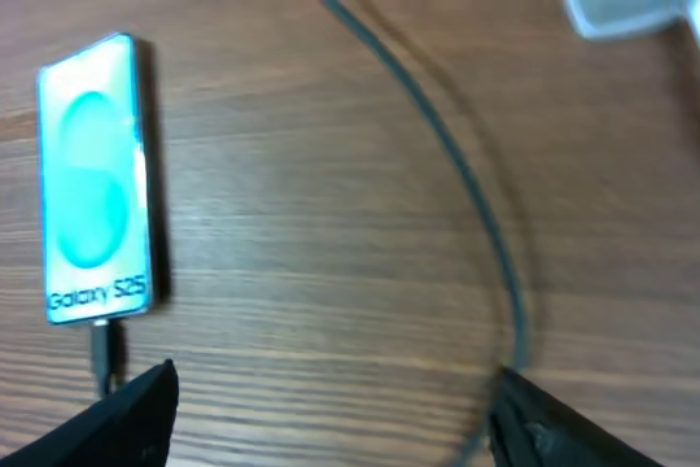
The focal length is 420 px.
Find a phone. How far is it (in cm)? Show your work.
Location: (93, 144)
Endpoints: (90, 45), (102, 316)
Span in pixels = √((102 - 90)² + (316 - 45)²) = 271 px
Real span ≈ 14.3 cm
Depth = focal length × real span / span in pixels = 420 × 14.3 / 271 = 22.2 cm
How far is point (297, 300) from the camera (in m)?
0.178
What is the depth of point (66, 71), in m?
0.227
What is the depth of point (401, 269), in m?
0.166
